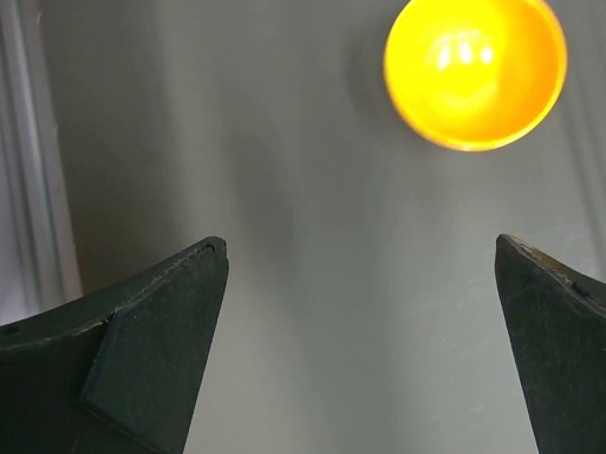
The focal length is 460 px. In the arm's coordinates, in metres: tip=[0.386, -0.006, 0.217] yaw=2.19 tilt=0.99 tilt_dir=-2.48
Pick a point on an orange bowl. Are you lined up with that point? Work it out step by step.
Orange bowl: at (476, 51)
Spot straight below the gripper: (380, 245)
Gap right in the picture ≈ 0.069 m
Gap up in the picture ≈ 0.134 m
Picture right, in the arm's axes = (cos(yaw), sin(yaw)) = (cos(2.19), sin(2.19)) = (-0.580, 0.814)
Picture up, in the arm's axes = (-sin(yaw), cos(yaw)) = (-0.814, -0.580)
Move = gap right × picture right + gap up × picture up = 0.069 × (-0.580, 0.814) + 0.134 × (-0.814, -0.580) = (-0.149, -0.022) m
Goal = tip + move = (0.386, -0.006) + (-0.149, -0.022) = (0.237, -0.028) m
Distance to move = √((-0.149)² + (-0.022)²) = 0.151 m
Lined up (within 0.02 m)? 0.151 ≥ 0.02, so no
